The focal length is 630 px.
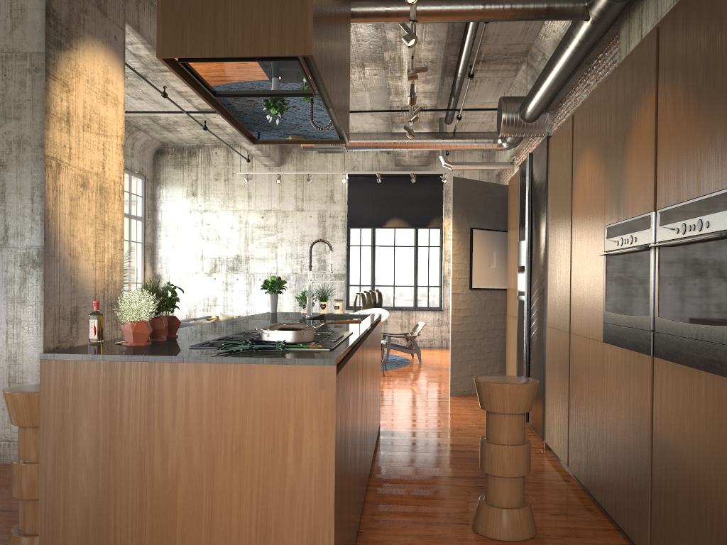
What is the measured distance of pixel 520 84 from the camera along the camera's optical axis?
11.2 metres

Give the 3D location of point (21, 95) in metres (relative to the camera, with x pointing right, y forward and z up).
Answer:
(-2.91, 5.36, 1.68)

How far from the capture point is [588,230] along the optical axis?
4700 millimetres

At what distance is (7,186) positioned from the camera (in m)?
5.37

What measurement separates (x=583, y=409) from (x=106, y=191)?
197 inches

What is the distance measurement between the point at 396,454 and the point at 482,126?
412 inches

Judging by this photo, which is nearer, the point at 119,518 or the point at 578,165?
the point at 119,518

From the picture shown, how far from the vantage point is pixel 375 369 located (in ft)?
18.6

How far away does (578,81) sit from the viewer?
332 inches

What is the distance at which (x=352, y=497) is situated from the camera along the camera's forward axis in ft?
11.2

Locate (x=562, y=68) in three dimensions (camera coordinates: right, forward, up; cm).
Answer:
(240, 759, 271)

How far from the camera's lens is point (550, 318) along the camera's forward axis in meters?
5.90

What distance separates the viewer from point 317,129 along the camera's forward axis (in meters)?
3.90

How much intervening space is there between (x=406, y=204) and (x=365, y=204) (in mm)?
1066

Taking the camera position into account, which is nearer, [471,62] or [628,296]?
[628,296]

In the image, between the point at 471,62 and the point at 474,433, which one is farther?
the point at 471,62

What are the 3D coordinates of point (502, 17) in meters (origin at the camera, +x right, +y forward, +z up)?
(1.38, 6.26, 2.74)

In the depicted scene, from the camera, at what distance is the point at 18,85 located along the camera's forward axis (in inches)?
211

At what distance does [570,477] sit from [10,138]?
18.0 ft

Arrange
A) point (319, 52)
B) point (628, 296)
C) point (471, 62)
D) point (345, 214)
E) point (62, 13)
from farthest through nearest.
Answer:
1. point (345, 214)
2. point (471, 62)
3. point (62, 13)
4. point (628, 296)
5. point (319, 52)

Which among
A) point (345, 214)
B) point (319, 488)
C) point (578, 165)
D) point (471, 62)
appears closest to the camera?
point (319, 488)

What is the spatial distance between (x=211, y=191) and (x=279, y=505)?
1496 centimetres

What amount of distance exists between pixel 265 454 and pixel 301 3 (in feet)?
6.11
